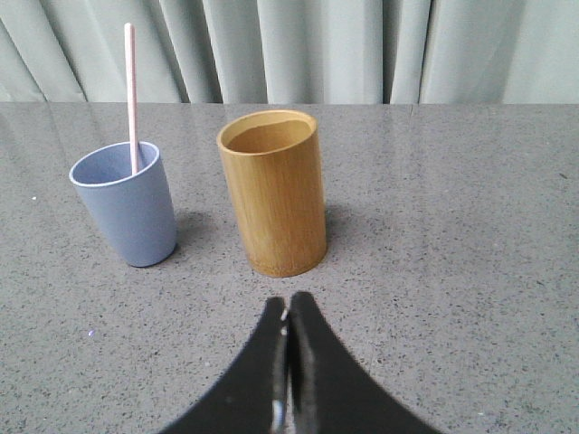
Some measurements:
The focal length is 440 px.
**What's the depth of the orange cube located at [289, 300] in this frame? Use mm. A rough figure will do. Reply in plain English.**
I can't tell, because I don't see any orange cube.

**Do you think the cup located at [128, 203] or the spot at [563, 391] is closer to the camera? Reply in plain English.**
In the comparison between the cup located at [128, 203] and the spot at [563, 391], the closer to the camera is the spot at [563, 391].

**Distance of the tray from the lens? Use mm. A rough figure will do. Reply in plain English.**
I don't see any tray in this image.

